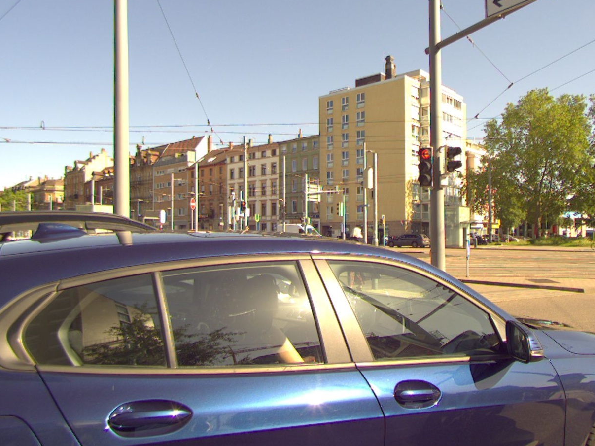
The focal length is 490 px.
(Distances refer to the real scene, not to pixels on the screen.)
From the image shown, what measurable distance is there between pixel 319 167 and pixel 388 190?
43.9 feet

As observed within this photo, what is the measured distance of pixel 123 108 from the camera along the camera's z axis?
8.59 meters

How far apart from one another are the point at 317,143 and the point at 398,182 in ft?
53.7

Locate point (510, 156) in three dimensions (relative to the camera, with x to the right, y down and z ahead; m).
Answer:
(29.08, -8.73, 66.05)

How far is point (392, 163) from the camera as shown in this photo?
68.8 m

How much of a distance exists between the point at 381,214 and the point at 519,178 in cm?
2340

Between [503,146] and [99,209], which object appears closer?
[99,209]

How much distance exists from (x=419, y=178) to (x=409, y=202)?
60149 mm

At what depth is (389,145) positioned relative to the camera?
2725 inches

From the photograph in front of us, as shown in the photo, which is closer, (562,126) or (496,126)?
(562,126)

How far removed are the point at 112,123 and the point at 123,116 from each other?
0.76 feet

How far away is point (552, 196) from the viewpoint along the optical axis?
65.9 metres

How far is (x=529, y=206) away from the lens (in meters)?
75.2

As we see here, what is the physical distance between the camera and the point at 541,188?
6335cm

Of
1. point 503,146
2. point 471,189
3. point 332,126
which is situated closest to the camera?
point 471,189

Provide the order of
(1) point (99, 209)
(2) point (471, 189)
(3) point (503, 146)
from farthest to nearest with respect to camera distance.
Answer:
(3) point (503, 146) → (2) point (471, 189) → (1) point (99, 209)

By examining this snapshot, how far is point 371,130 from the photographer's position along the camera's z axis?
71.2m

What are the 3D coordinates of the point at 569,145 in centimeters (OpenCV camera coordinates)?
(3311, -900, 5882)

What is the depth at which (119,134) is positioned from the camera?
8577 millimetres

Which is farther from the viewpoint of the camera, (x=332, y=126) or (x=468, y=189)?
(x=332, y=126)

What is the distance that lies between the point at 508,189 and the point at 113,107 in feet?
213

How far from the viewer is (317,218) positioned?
78.2 metres

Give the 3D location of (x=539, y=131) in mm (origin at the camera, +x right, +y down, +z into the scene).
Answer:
(28722, -10406, 57304)
